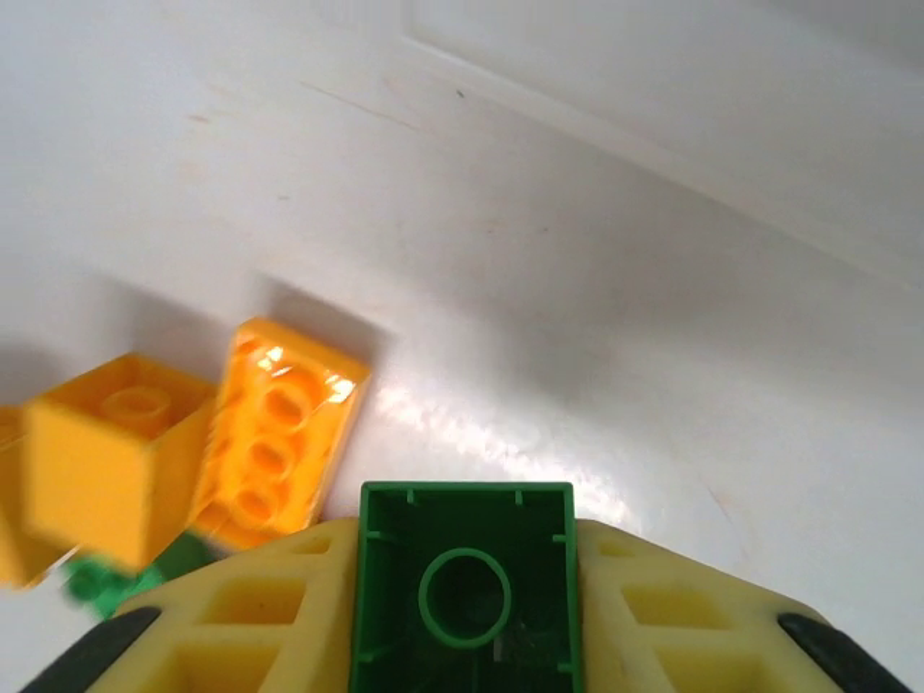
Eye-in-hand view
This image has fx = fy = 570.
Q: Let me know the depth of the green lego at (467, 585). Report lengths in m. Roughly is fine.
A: 0.09 m from the camera.
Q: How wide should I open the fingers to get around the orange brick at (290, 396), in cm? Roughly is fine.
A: Roughly 3 cm.
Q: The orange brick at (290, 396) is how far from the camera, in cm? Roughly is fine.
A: 13 cm from the camera.
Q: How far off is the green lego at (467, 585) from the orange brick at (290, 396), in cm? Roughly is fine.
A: It's about 6 cm.
